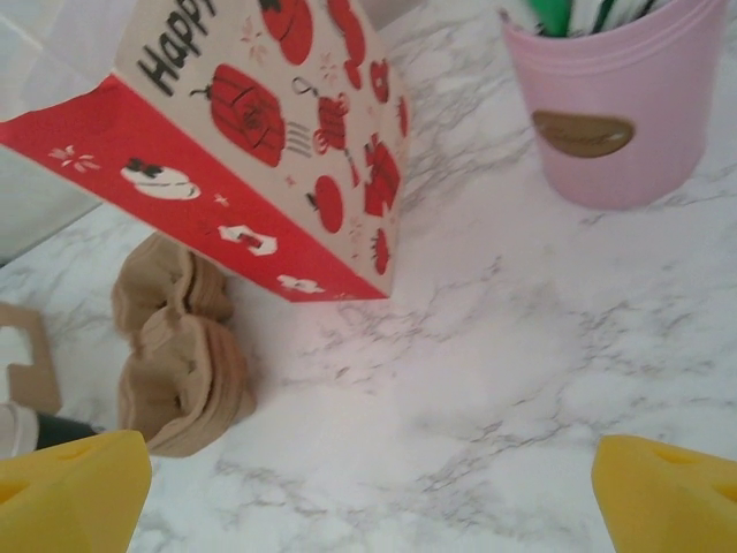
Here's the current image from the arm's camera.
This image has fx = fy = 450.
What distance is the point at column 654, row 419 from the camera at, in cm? I'd estimate 26.4 cm.
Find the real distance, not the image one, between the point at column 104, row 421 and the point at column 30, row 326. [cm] About 24.4 cm, straight-line.
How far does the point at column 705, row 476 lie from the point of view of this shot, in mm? About 71 mm.
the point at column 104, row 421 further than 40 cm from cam Yes.
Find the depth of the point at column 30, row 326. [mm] Looks like 641 mm.
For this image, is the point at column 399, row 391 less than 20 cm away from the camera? No.
